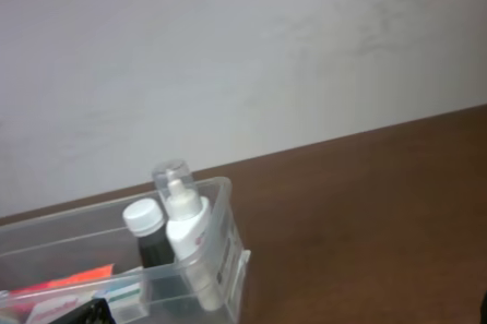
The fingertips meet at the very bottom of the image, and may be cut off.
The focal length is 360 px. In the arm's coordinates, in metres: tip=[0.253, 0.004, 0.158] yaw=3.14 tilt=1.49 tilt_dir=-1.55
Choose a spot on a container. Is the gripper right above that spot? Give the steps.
Container: pixel (16, 255)
Where the gripper would land: below the picture
Offset right in the picture ≈ -0.351 m
Offset up in the picture ≈ 0.252 m
Picture right, in the arm's axes = (cos(yaw), sin(yaw)) = (cos(3.14), sin(3.14)) = (-1.000, 0.002)
Picture up, in the arm's axes = (-sin(yaw), cos(yaw)) = (-0.002, -1.000)
Move = offset right · picture right + offset up · picture up = -0.351 · (-1.000, 0.002) + 0.252 · (-0.002, -1.000) = (0.350, -0.253) m
New position = tip + move = (0.253, 0.004) + (0.350, -0.253) = (0.603, -0.249) m
Distance to move = √(0.350² + (-0.253)²) = 0.432 m
Lined up (within 0.02 m)? 0.432 ≥ 0.02, so no
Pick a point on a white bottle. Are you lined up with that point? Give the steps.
White bottle: pixel (187, 205)
Where the gripper would land: below the picture
Offset right in the picture ≈ -0.098 m
Offset up in the picture ≈ 0.188 m
Picture right, in the arm's axes = (cos(yaw), sin(yaw)) = (cos(3.14), sin(3.14)) = (-1.000, 0.002)
Picture up, in the arm's axes = (-sin(yaw), cos(yaw)) = (-0.002, -1.000)
Move = offset right · picture right + offset up · picture up = -0.098 · (-1.000, 0.002) + 0.188 · (-0.002, -1.000) = (0.098, -0.188) m
New position = tip + move = (0.253, 0.004) + (0.098, -0.188) = (0.351, -0.184) m
Distance to move = √(0.098² + (-0.188)²) = 0.212 m
Lined up (within 0.02 m)? 0.212 ≥ 0.02, so no
